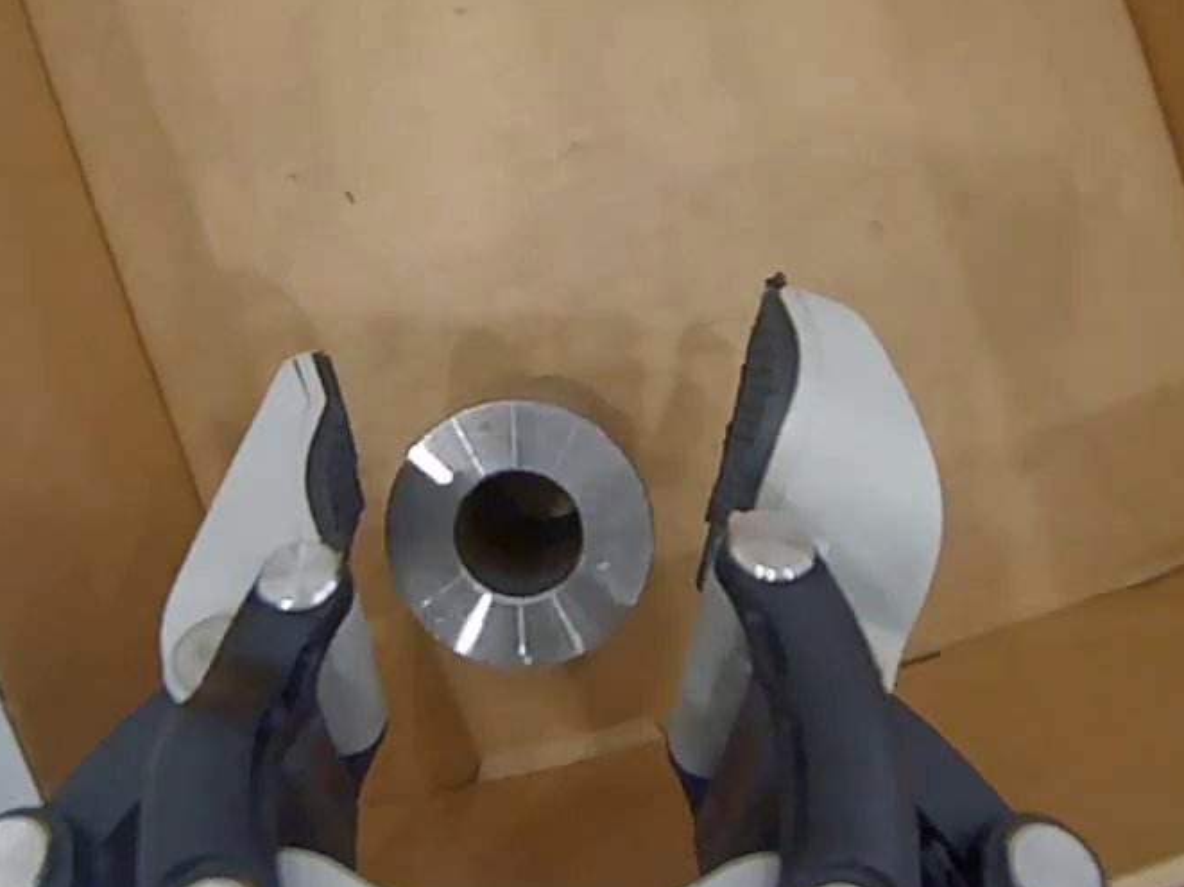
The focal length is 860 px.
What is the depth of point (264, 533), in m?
0.098
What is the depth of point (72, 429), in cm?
14.0
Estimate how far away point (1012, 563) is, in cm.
16.3
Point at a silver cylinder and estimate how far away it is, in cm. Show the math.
Pixel: (520, 520)
Edge pixels: (519, 400), (519, 665)
Size in the image = 665 - 400 = 265 px
Actual size ≈ 3.5 cm
Depth = focal length × actual size / size in the image = 860 × 3.5 / 265 = 11.4 cm
